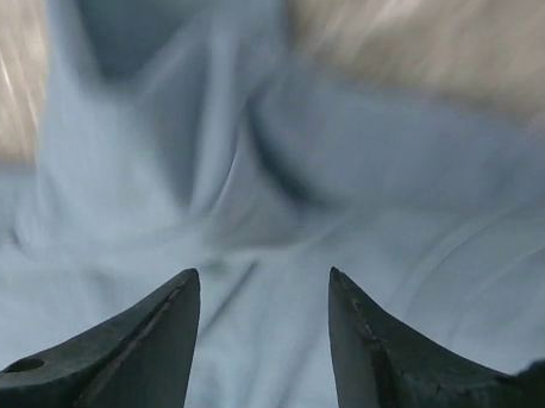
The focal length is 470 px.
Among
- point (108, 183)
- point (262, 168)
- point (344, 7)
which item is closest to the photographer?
point (344, 7)

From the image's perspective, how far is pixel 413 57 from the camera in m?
0.175

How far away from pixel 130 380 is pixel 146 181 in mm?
146

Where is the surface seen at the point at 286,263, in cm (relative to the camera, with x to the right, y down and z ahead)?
(0.6, 2.7, 21.4)

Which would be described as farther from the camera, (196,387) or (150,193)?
(196,387)

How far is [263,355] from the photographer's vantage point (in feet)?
0.767

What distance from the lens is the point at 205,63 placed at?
194mm

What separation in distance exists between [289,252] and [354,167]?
4.9cm

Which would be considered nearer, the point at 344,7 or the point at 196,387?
the point at 344,7

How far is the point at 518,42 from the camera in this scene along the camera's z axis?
165mm

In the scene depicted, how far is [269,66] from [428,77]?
0.061 metres

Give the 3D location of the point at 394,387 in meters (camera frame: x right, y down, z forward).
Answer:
(0.017, 0.026, 0.065)

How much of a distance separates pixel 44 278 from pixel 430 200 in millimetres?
203

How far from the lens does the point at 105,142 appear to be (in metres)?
0.216

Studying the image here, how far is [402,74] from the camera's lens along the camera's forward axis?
178 mm

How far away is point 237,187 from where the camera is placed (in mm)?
208

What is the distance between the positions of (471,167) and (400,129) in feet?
0.103

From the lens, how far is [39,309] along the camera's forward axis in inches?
10.27

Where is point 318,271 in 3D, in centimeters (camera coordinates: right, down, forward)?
(2.1, 3.1, 21.2)

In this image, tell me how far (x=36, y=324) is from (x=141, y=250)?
9.1 centimetres

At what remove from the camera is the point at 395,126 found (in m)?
0.184

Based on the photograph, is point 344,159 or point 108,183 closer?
point 344,159

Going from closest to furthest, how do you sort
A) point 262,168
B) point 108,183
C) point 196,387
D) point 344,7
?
point 344,7 < point 262,168 < point 108,183 < point 196,387
